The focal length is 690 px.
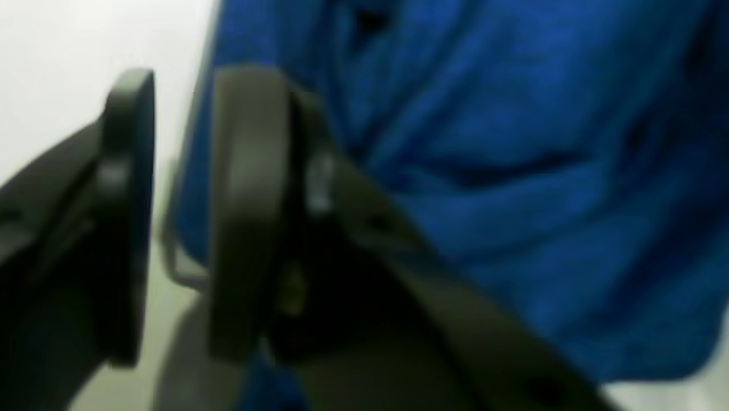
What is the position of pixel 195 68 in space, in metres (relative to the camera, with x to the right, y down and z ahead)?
(-0.043, -0.035, 0.169)

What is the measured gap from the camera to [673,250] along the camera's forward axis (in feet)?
0.762

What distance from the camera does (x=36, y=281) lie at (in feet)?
0.247

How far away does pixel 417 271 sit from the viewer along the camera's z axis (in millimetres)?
80

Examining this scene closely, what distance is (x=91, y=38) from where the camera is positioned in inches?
6.06

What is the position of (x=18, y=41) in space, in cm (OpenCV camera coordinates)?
(-7.9, -3.7, 14.4)

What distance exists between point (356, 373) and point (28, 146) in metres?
0.102

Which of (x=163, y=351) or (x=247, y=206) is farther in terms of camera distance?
(x=163, y=351)

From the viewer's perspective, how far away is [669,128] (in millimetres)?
237

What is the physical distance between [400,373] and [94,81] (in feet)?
0.369

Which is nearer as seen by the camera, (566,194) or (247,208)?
(247,208)

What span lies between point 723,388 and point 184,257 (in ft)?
0.683

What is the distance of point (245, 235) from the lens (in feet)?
0.304

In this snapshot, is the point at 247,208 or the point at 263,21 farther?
the point at 263,21

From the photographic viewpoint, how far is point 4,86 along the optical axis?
14.3 cm

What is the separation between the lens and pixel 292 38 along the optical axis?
0.171m

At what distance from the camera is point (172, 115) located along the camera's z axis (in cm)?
16.6

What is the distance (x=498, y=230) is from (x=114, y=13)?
0.374 ft

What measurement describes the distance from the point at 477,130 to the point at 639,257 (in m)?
0.071

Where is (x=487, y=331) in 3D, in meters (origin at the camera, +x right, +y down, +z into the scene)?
(0.011, 0.012, 0.072)

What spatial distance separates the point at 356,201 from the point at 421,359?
0.025 meters
